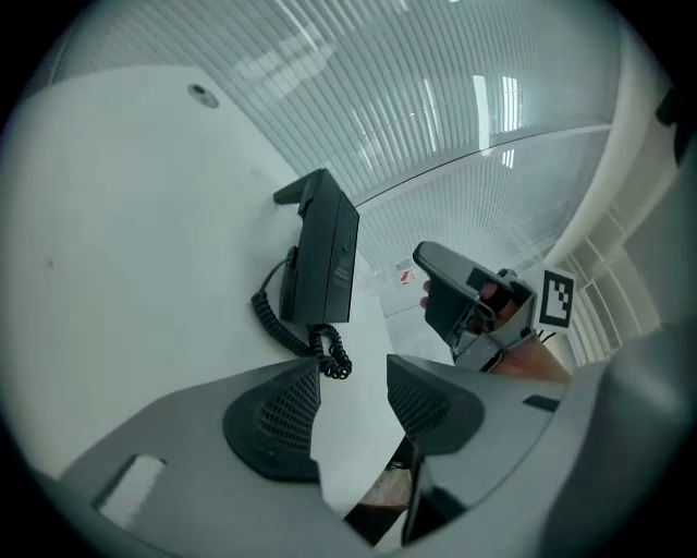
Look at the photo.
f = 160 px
Query: Along the camera's optical axis, how much farther is pixel column 334, row 168 than pixel column 462, row 292?
a. 25 centimetres b. 54 centimetres
Result: a
Query: which one is more distant pixel column 355, row 401 or the handset at column 301, row 261
a. pixel column 355, row 401 b. the handset at column 301, row 261
Result: a
Query: Who is nearer to the camera, pixel column 277, row 296 or pixel column 326, row 342?
a. pixel column 277, row 296 b. pixel column 326, row 342
Result: a
Query: Order pixel column 355, row 283 and pixel column 236, row 256 by distance to the camera: which is closest?
a. pixel column 355, row 283 b. pixel column 236, row 256
Result: b
Query: How far off is pixel column 236, row 256 from the handset at column 301, row 261?
a. 15 centimetres b. 7 centimetres
Result: b
